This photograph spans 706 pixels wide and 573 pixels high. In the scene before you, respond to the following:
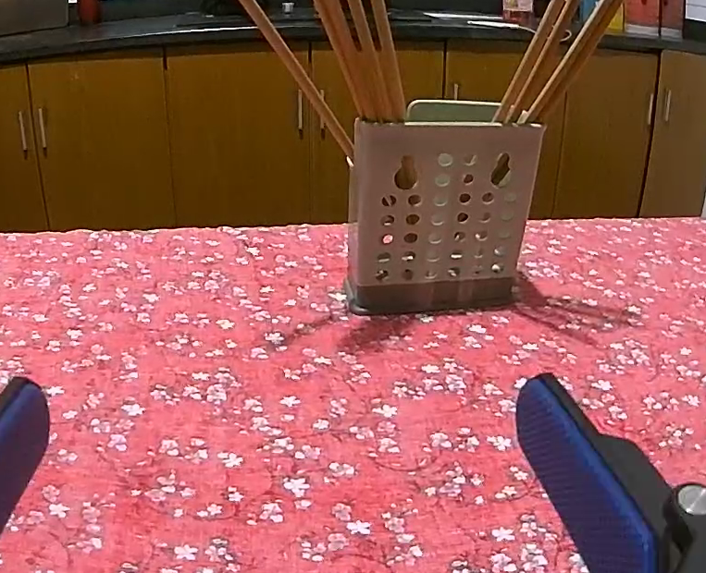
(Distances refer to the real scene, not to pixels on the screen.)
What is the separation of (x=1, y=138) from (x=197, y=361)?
133.1 centimetres

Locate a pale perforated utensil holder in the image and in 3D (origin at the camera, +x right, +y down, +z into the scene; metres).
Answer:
(440,213), at (0.061, -0.050, 0.386)

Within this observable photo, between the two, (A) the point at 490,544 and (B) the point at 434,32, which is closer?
(A) the point at 490,544

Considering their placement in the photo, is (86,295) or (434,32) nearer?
(86,295)

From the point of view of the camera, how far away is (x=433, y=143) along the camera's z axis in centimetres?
35.5

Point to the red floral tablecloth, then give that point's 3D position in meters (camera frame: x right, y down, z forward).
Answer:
[195, 456], at (-0.080, 0.091, 0.283)

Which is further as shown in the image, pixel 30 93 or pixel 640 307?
pixel 30 93

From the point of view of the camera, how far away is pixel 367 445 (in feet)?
0.983

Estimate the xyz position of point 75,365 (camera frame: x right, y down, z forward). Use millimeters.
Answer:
(-179, 55, 339)

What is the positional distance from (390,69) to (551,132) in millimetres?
1475

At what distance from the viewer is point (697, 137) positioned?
1.763m

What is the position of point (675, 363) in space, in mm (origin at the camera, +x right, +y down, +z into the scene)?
(235, 61, 363)

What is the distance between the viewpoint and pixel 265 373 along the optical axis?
1.147 ft

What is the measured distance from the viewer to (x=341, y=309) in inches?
16.62

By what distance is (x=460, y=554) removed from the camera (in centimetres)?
23.7

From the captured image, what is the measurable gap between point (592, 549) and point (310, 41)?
4.781 feet

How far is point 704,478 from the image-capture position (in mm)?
267

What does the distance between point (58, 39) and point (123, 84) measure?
283mm

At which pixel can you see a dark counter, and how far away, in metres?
(121, 40), 1.254 metres

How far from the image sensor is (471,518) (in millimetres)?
256
